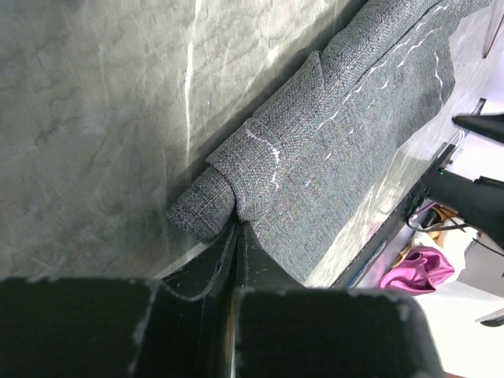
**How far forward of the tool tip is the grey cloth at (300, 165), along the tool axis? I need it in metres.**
Approximately 0.039 metres.

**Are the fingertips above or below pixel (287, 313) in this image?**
Above.

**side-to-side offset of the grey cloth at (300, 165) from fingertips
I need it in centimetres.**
3.3 centimetres right.

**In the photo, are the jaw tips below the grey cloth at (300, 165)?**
Yes.

